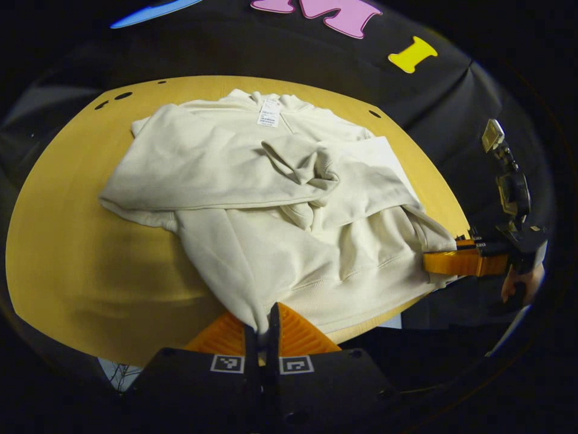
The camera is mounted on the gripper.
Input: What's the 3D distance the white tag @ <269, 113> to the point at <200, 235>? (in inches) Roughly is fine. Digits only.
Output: 13
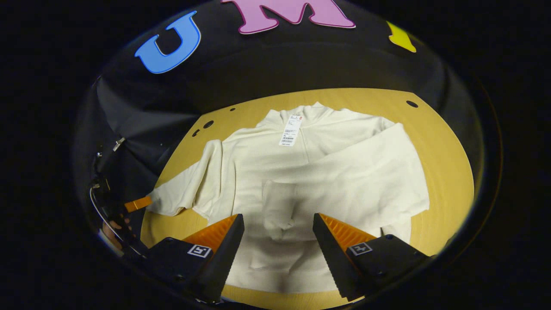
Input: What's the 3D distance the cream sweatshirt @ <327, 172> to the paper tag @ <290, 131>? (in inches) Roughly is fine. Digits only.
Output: 7
